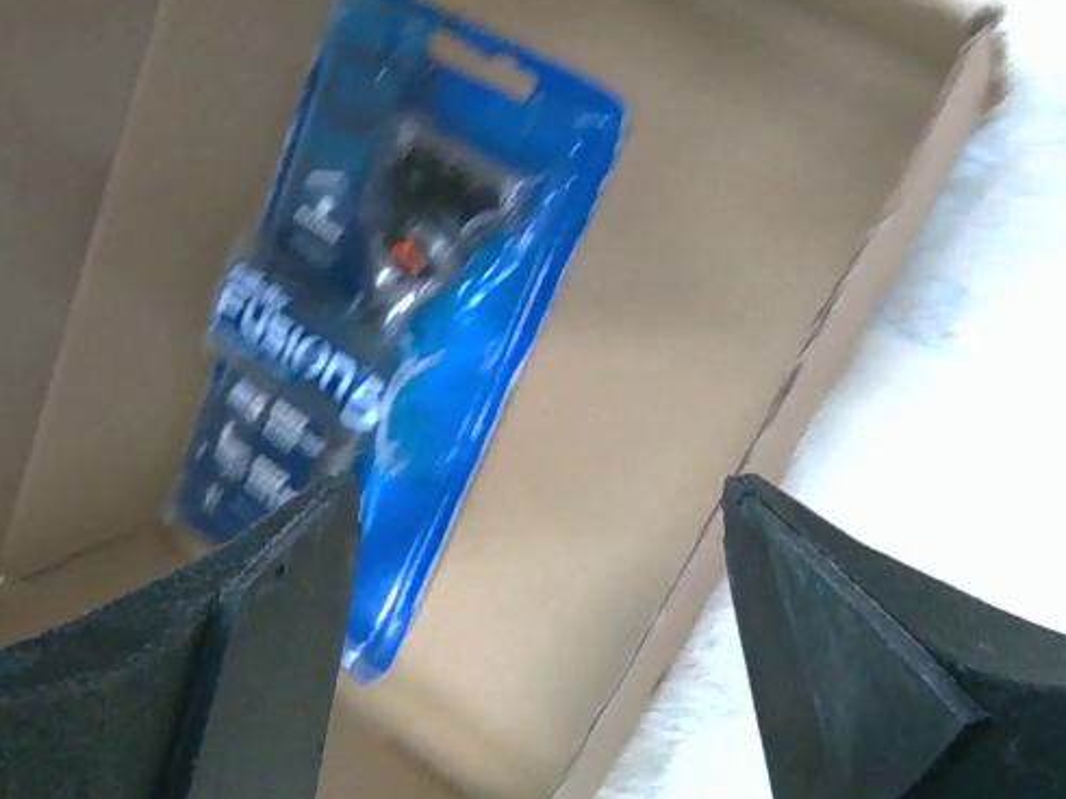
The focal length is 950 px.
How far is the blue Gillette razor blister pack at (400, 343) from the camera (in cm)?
28.3
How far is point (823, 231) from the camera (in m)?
0.23
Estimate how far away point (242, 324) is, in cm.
27.9
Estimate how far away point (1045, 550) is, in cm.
21.2
